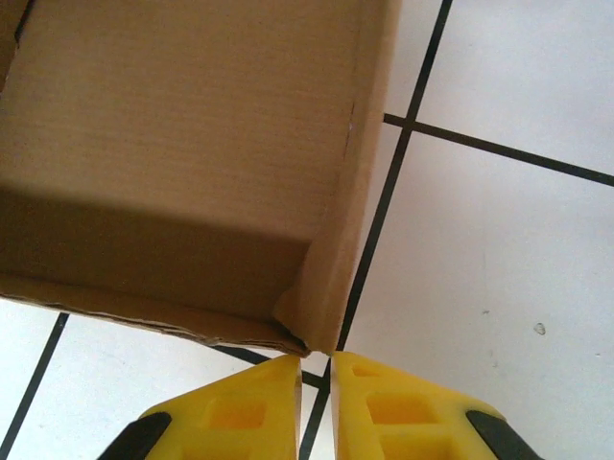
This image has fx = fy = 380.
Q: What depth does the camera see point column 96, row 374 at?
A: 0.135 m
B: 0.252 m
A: A: 0.135 m
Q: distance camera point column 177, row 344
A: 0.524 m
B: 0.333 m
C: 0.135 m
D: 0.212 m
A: C: 0.135 m
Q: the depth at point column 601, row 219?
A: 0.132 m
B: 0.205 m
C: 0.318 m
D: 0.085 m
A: A: 0.132 m
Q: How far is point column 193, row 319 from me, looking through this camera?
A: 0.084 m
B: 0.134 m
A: B: 0.134 m
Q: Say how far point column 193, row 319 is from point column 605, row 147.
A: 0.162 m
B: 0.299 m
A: A: 0.162 m
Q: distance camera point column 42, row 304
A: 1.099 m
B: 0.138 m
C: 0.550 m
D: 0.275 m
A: B: 0.138 m
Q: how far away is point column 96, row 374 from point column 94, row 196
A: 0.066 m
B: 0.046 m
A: A: 0.066 m
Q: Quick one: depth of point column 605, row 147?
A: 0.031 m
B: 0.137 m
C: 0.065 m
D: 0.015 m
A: B: 0.137 m
